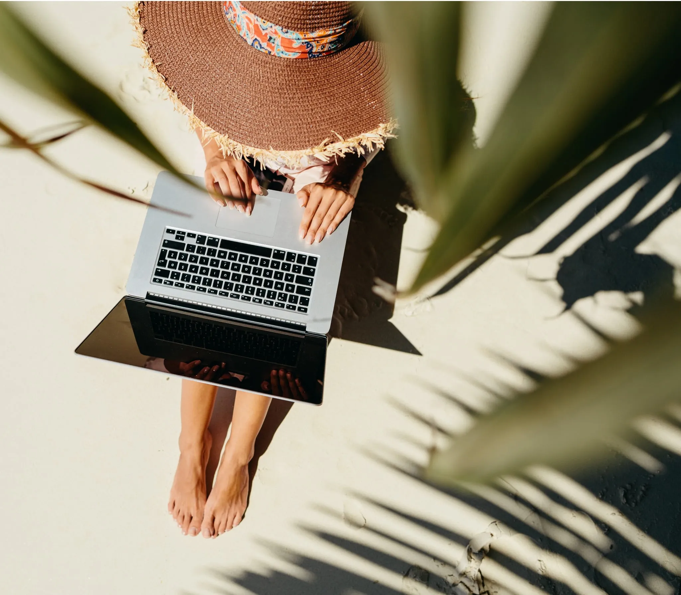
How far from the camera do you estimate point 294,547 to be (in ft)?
3.69

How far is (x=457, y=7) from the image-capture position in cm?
61

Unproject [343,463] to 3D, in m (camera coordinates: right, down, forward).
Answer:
(0.01, 0.41, 1.17)

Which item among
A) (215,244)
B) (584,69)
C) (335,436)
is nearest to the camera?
(584,69)

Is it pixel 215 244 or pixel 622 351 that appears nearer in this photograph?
pixel 215 244

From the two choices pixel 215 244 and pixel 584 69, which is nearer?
pixel 584 69

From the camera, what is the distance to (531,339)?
1281 millimetres

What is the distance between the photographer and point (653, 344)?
4.19ft

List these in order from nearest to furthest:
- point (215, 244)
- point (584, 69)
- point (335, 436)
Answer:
point (584, 69) < point (215, 244) < point (335, 436)

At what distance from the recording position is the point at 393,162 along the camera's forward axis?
4.38ft

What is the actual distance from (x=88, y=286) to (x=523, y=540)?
4.16ft

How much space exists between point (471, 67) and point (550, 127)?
759 mm

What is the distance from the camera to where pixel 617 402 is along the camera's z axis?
123 centimetres

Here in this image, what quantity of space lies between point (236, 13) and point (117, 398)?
91 cm

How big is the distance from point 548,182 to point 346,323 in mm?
641

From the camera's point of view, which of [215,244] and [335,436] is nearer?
[215,244]

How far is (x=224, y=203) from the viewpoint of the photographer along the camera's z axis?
1.01 meters

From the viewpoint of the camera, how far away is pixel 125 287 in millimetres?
1154

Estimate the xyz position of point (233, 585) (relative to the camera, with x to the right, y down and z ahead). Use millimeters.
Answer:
(-248, 670, 1099)

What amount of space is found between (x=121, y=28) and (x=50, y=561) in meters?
1.43

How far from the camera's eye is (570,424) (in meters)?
1.21

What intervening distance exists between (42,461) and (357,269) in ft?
2.97

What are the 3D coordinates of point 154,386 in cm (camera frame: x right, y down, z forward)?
(-47, 22, 119)
